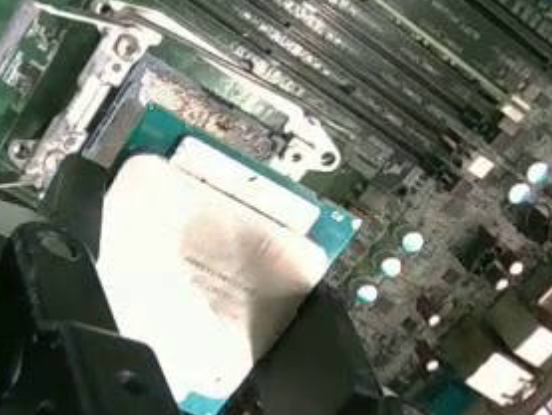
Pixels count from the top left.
Query: Which one is closer to the lens, the spot at <303, 122> or the spot at <64, 410>, in this image?
Result: the spot at <64, 410>
Query: I want to know how far the spot at <493, 328> is from the camera. Use cm.
Result: The camera is 33 centimetres from the spot at <493, 328>.
Query: From the camera, how far is the spot at <491, 192> in cm?
Result: Close to 31 centimetres.
Query: When you look at this photo, can you tell me which of the two, the spot at <248, 0> or the spot at <541, 382>, is positioned farther away from the camera that took it?
Result: The spot at <541, 382>.
Query: Estimate the distance between the camera and the spot at <529, 86>. Use cm.
Result: Around 30 centimetres.
